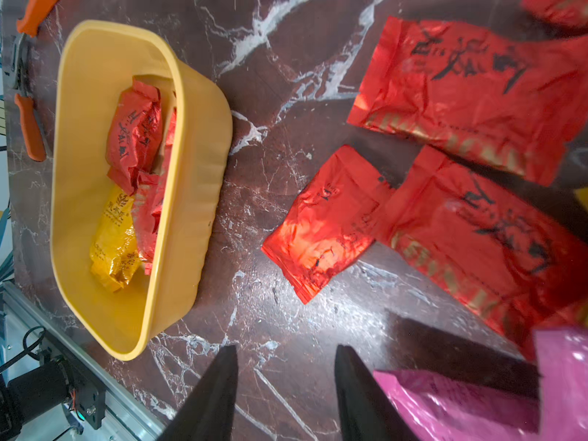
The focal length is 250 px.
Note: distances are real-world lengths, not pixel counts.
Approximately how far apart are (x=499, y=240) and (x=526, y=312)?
34mm

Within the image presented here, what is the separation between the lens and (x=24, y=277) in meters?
0.47

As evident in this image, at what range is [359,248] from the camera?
0.15 metres

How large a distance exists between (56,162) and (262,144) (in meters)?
0.20

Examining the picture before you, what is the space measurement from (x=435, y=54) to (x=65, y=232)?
1.127 ft

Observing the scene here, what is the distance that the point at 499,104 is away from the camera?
0.11m

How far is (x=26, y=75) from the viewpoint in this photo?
14.73 inches

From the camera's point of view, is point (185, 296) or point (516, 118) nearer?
point (516, 118)

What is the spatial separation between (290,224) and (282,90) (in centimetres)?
9.8

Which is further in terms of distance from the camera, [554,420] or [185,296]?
[185,296]

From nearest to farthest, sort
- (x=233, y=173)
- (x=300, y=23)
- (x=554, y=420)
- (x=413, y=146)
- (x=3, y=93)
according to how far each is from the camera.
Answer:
1. (x=554, y=420)
2. (x=413, y=146)
3. (x=300, y=23)
4. (x=233, y=173)
5. (x=3, y=93)

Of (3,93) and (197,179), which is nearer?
(197,179)

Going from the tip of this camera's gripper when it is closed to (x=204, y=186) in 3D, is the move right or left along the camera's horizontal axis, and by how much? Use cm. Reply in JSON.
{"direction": "left", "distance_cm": 6.7}

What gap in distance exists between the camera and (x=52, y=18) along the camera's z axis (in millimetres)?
327

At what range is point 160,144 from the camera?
0.24 meters

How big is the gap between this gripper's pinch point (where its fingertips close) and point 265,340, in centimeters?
13.6

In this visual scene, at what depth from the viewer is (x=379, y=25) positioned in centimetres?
15.6

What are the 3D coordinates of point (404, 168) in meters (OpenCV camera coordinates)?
(0.069, -0.031, 0.160)

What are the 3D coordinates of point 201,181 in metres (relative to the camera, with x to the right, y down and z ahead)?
(-0.070, -0.027, 0.185)

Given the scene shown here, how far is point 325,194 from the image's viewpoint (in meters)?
0.16

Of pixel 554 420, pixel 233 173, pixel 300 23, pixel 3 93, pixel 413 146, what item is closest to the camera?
pixel 554 420

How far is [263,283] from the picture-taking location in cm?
21.6

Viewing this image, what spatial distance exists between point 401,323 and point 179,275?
0.559 ft

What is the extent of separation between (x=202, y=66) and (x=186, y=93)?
9.2 centimetres

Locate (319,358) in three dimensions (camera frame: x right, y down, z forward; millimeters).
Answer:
(20, 102, 199)

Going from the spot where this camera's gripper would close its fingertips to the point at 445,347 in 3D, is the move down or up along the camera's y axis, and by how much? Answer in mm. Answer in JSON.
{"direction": "down", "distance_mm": 25}

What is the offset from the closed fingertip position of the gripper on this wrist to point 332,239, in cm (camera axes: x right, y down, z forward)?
(2.7, -3.8, 6.2)
